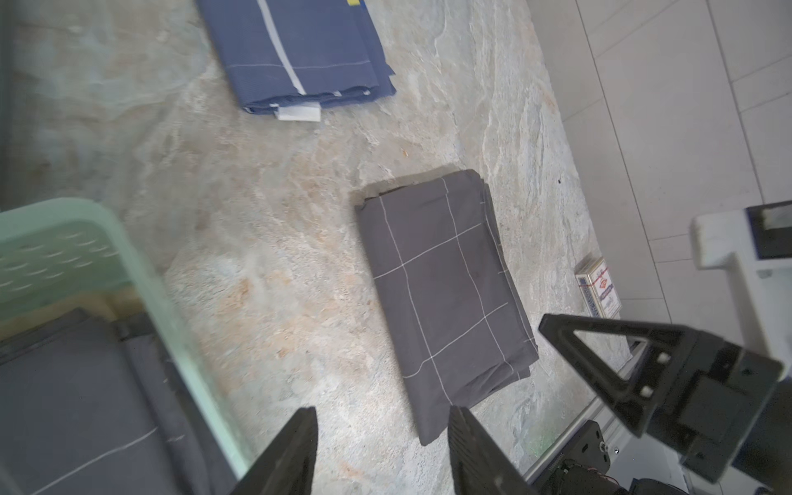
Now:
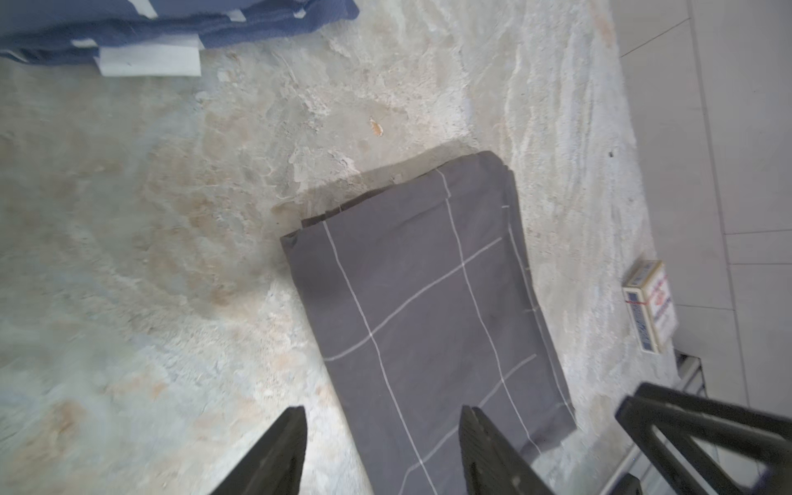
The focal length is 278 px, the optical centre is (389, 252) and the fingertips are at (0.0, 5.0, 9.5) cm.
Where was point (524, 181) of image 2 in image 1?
[496, 193]
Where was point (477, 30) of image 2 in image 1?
[463, 102]
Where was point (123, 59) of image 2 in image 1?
[288, 112]
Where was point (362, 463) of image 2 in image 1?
[394, 354]
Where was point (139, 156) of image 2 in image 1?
[287, 159]
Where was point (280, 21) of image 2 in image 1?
[357, 96]
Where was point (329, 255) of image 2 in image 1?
[381, 215]
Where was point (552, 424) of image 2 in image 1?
[521, 352]
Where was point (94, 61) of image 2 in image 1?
[274, 113]
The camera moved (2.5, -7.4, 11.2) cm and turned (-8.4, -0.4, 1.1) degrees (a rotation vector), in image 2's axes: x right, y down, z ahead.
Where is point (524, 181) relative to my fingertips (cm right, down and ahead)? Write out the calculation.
In image 1: (496, 193)
Lens distortion: small
Without the rotation = (496, 193) rotated by (8.4, 0.4, -1.1) degrees = (501, 146)
Disparity in y = 146 - 181 = -35 px
Pixels from centre = 146 - 252 = -106 px
Depth = (focal length · move down - pixels from centre · move ahead) / disparity = (278 · (-7.4) - (-106) · 11.2) / (-35) = (-2057.2 - (-1187.2)) / (-35) = -870 / (-35) = 24.9 cm
Right of the camera ≈ 12.1 cm
Down from the camera ≈ -6.0 cm
Offset = (right, down, depth) - fingertips = (12.1, -6.0, 24.9) - (0.0, 5.0, 9.5) = (12.1, -11.0, 15.4) cm
Would the fingertips close on that exact spot? no
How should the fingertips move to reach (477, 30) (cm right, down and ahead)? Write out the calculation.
In image 1: (463, 102)
Lens distortion: small, but non-square pixels can throw off triangulation
Depth ≈ 22.4 cm
Right of the camera ≈ 7.2 cm
Down from the camera ≈ -16.8 cm
Offset = (right, down, depth) - fingertips = (7.2, -16.8, 22.4) - (0.0, 5.0, 9.5) = (7.2, -21.8, 12.9) cm
Would the fingertips close on that exact spot? no
